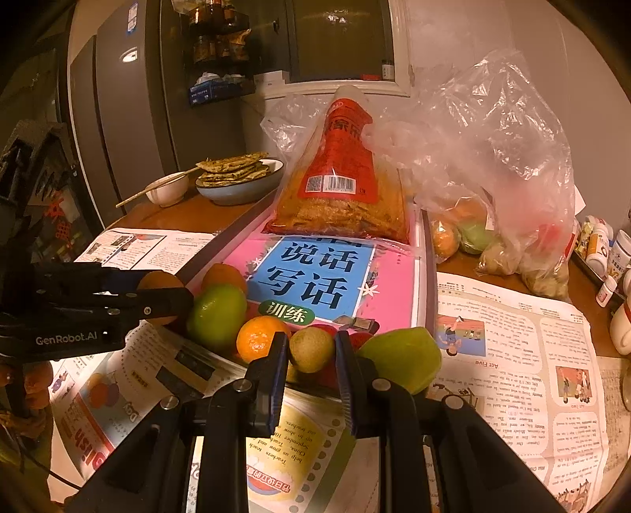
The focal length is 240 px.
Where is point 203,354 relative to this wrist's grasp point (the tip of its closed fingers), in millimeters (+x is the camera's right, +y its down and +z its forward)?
(-78, 19, 22)

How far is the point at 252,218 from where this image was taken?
1.027ft

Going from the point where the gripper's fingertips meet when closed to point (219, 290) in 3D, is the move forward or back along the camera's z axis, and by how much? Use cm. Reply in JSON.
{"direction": "forward", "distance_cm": 3.2}

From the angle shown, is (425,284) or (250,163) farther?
(250,163)

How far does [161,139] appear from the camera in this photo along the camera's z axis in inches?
27.22

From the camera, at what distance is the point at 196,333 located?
15.3 centimetres

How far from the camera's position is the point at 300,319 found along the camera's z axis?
7.82 inches

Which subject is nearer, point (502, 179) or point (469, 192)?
point (502, 179)

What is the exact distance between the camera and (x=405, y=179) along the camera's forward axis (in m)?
0.285

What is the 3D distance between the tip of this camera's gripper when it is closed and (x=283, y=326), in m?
0.038

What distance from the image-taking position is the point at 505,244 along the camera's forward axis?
219 mm

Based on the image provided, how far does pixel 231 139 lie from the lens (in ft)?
3.644

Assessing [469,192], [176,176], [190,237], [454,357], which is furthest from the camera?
[176,176]

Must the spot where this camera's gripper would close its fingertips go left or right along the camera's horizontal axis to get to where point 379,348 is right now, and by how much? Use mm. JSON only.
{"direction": "right", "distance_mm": 32}

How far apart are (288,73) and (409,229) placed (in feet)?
4.320

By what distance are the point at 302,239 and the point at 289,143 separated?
0.792ft

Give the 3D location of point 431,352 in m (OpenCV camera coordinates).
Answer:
(0.058, 0.037, 0.104)

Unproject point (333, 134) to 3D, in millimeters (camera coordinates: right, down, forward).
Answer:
(25, -179, 270)

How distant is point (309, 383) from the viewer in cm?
13.3

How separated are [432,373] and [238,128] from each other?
1436 millimetres

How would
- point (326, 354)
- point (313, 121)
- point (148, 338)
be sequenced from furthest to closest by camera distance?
1. point (313, 121)
2. point (148, 338)
3. point (326, 354)

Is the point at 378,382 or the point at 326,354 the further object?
the point at 326,354

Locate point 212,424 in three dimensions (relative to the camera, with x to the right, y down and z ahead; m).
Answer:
(-0.028, 0.042, 0.055)

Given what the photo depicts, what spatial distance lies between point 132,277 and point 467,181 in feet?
1.103

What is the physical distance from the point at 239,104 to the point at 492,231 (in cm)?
139.5

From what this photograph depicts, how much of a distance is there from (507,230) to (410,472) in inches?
11.08

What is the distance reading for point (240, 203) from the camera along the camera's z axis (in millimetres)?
422
